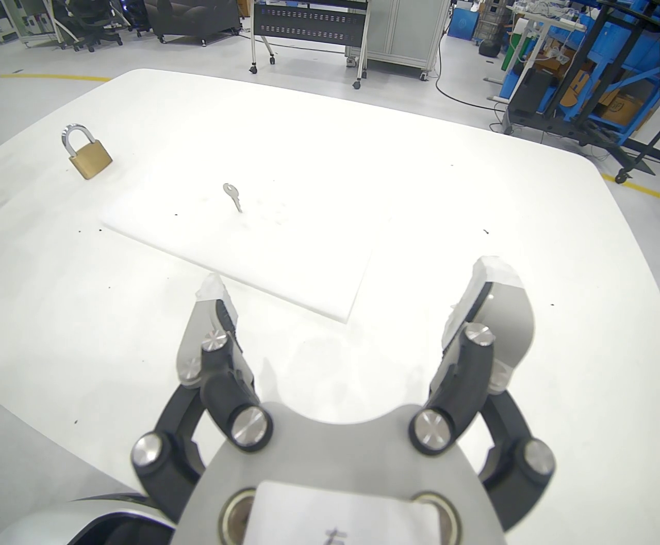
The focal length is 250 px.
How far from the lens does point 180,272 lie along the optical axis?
0.784 feet

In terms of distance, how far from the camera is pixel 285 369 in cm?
19.7

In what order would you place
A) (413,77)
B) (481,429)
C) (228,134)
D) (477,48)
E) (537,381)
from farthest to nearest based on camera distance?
(477,48)
(413,77)
(228,134)
(537,381)
(481,429)

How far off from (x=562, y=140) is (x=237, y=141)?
2828mm

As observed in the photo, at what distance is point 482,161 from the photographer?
15.33 inches

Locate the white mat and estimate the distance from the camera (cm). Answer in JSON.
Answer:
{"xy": [258, 246], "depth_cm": 26.0}

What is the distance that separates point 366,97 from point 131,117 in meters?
2.30

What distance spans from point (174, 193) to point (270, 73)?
9.360 feet

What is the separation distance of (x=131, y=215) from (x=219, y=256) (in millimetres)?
131

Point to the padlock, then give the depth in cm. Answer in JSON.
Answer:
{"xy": [88, 150], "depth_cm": 29.1}

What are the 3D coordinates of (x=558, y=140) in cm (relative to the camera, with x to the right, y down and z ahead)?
(194.1, -103.3, 199.8)

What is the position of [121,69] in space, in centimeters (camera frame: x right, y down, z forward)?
(-225.3, -200.8, 231.8)

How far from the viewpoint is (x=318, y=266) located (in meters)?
0.25

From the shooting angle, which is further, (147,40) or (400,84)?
(147,40)

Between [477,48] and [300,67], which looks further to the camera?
[477,48]

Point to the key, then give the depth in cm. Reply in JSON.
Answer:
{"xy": [234, 196], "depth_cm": 27.1}

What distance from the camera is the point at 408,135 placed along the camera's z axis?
419 mm

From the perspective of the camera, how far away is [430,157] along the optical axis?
0.39m

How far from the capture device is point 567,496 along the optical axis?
15.7cm

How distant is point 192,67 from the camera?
2416 millimetres
